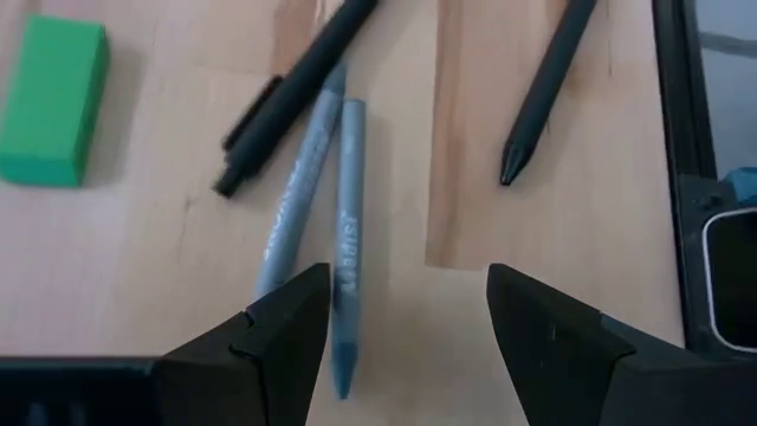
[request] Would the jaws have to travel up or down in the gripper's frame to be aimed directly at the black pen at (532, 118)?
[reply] Up.
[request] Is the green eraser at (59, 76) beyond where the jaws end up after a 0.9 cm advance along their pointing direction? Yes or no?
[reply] Yes.
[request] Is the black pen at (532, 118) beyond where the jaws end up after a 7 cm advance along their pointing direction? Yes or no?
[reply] No.
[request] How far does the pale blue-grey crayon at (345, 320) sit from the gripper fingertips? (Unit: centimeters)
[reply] 2.3 cm.
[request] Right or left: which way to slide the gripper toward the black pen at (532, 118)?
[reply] Right.
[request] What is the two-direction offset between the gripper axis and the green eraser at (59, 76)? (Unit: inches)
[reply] Left 4.1 in and up 2.2 in.
